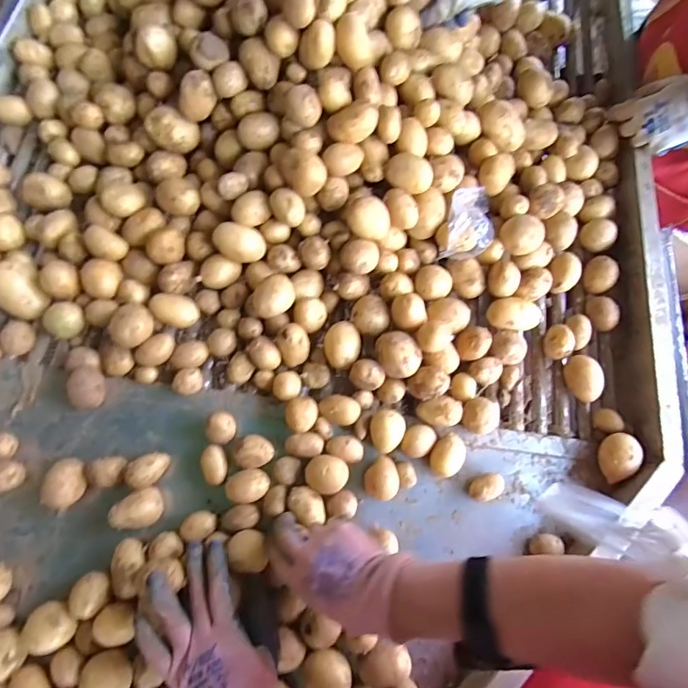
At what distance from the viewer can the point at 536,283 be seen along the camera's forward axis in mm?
590

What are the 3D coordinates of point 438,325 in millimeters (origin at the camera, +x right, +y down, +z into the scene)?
(113, -22, 526)

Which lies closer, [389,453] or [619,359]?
[389,453]

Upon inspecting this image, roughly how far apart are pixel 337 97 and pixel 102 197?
321 mm

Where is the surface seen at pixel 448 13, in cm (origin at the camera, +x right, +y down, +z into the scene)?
(13.9, -44.3, 58.8)

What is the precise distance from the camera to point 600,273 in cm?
60.8

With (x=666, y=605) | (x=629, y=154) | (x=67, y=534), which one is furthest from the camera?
(x=629, y=154)

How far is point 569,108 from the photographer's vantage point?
2.274ft

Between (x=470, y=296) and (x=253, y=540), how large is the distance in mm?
405

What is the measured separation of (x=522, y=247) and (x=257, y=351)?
368 millimetres

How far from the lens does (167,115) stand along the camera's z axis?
1.902ft

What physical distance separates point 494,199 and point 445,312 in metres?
0.20

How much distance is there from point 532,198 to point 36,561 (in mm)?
759

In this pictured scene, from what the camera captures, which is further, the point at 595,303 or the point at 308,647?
the point at 595,303

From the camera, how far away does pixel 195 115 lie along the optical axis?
57.9 centimetres

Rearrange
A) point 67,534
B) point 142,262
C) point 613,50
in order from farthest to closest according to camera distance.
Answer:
point 613,50 → point 142,262 → point 67,534

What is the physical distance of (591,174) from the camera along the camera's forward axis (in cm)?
66.5

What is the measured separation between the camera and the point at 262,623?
43.9 centimetres

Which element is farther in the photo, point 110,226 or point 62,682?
point 110,226

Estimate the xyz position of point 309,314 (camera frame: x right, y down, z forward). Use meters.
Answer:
(-0.044, -0.037, 0.550)

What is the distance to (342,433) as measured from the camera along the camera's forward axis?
0.55 m

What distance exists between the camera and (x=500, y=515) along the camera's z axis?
51.3 cm

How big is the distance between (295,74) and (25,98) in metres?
0.41
